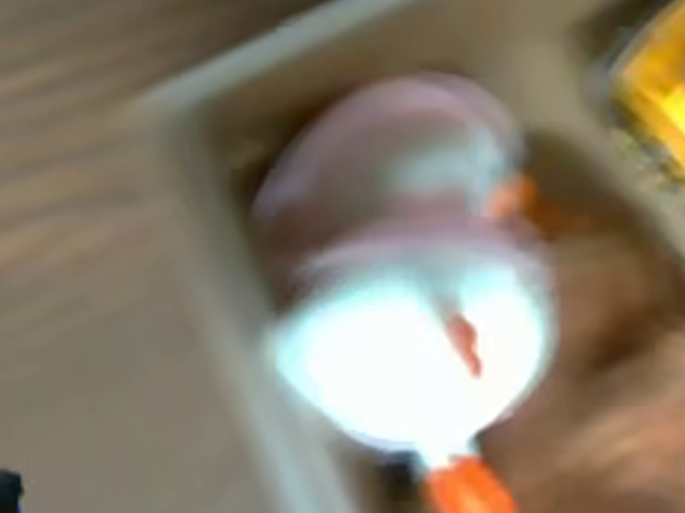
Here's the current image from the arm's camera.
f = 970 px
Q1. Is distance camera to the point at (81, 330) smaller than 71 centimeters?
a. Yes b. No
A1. a

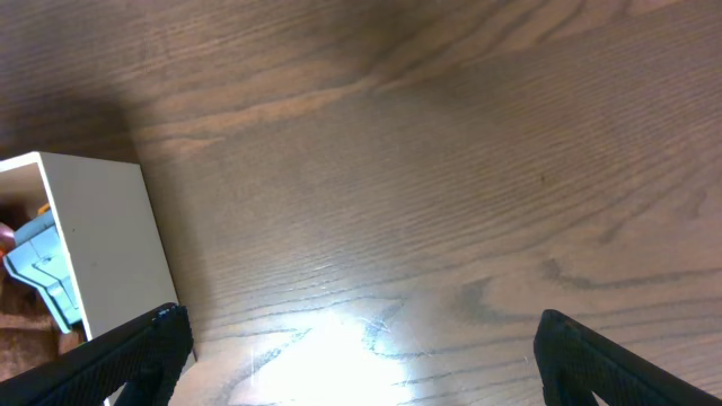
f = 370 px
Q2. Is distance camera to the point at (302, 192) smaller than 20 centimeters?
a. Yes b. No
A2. b

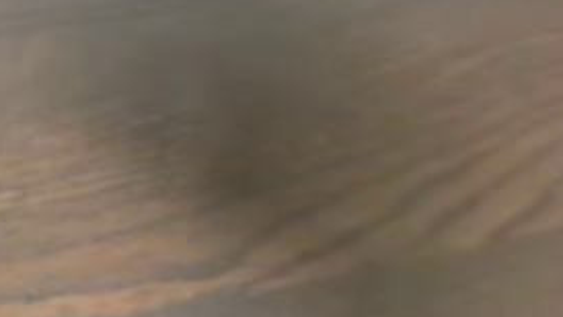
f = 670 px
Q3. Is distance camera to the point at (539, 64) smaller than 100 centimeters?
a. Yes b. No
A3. a

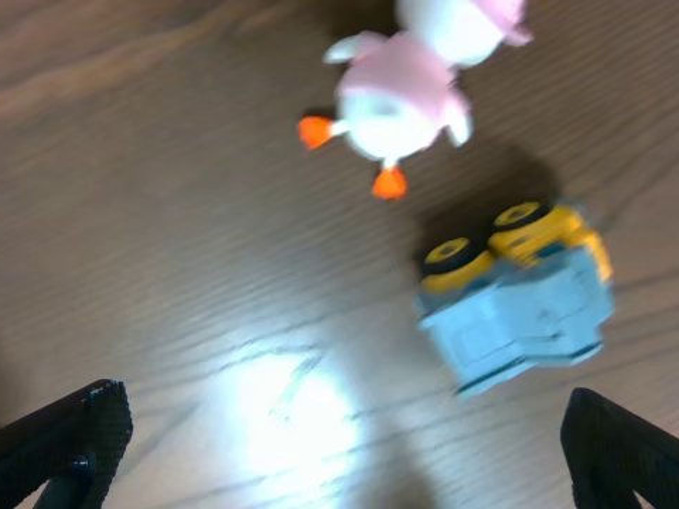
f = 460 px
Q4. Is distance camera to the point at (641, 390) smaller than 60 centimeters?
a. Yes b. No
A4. a

